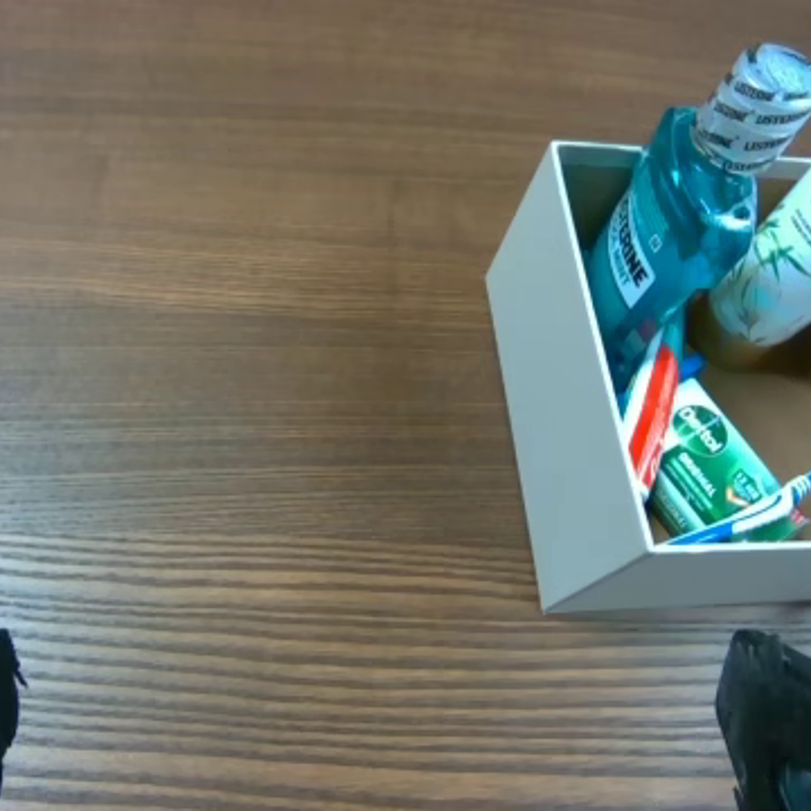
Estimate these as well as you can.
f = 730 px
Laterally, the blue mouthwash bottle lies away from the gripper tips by 117 mm to the right.
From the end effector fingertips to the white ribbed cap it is 239 mm.
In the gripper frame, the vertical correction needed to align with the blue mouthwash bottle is 7 mm up.
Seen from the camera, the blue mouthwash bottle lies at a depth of 281 mm.
